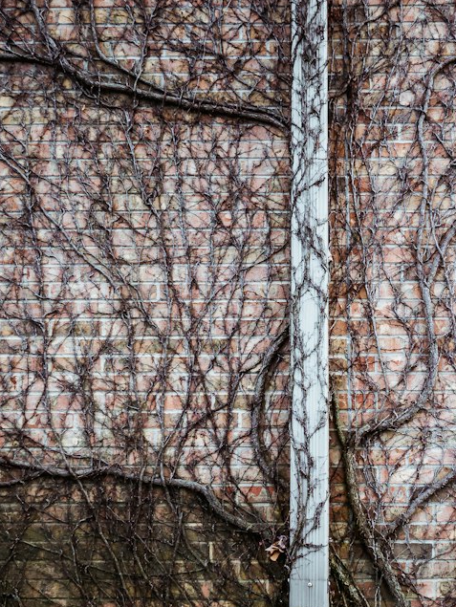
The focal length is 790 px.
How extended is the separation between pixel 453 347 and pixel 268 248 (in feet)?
3.01

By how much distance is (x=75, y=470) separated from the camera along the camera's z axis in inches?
136

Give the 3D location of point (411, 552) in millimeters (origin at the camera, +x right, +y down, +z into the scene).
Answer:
(776, 1052, 3218)

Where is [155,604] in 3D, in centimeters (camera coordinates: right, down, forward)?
(-31, 128, 332)

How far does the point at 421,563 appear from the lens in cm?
321

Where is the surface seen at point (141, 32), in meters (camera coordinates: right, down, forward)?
(-0.38, -1.21, 3.69)

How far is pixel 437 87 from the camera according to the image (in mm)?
3519

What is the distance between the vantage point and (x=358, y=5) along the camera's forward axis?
357 cm

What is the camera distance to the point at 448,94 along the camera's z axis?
351 centimetres

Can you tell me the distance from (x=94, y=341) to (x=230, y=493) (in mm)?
888

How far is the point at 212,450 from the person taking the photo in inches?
133

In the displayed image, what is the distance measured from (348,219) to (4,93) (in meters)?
1.65

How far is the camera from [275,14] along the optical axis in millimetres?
3610

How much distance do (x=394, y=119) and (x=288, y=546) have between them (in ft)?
6.27

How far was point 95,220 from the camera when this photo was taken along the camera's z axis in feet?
11.8

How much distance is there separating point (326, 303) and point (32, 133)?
1.53 meters

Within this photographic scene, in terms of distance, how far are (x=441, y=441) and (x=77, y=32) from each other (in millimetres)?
2438

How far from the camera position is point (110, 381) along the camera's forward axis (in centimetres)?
347
